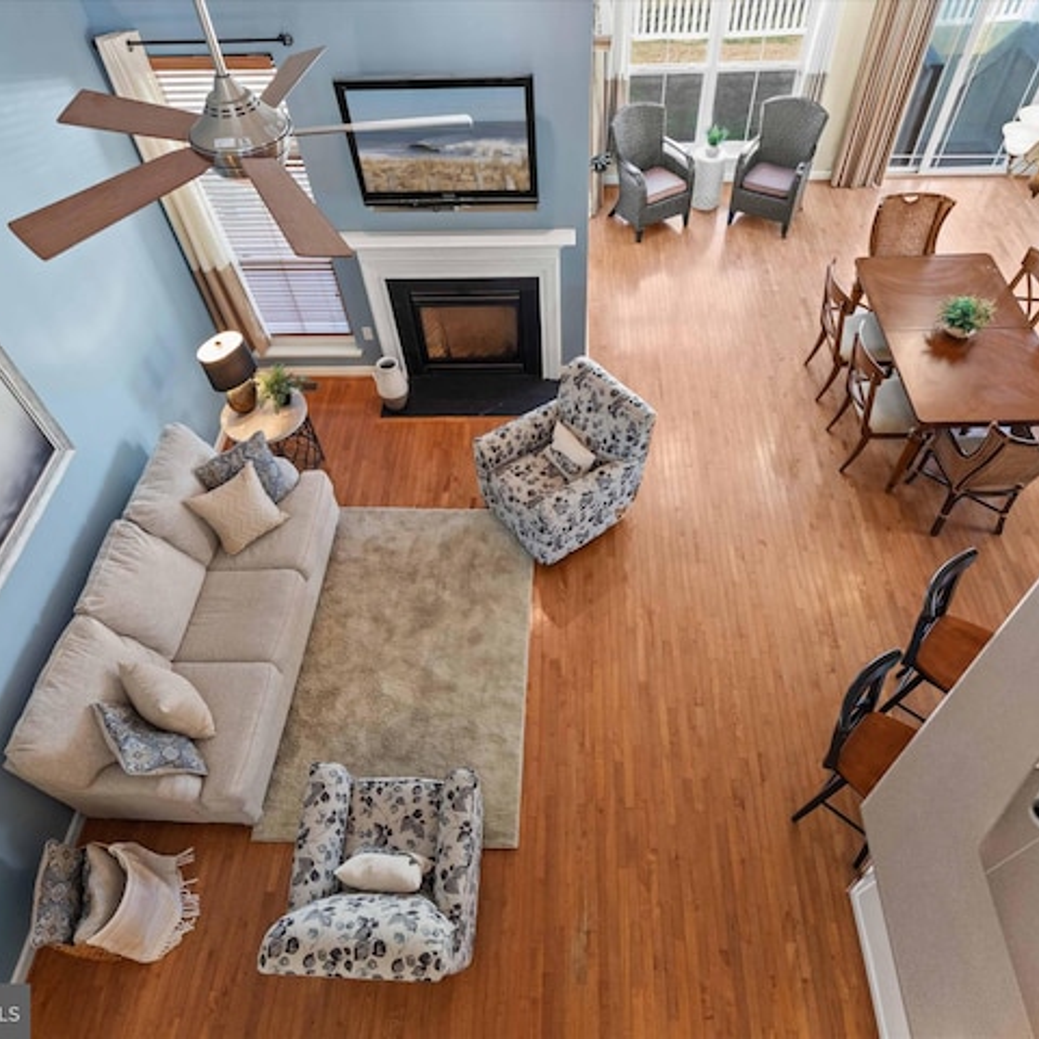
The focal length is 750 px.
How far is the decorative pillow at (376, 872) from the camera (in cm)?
300.8
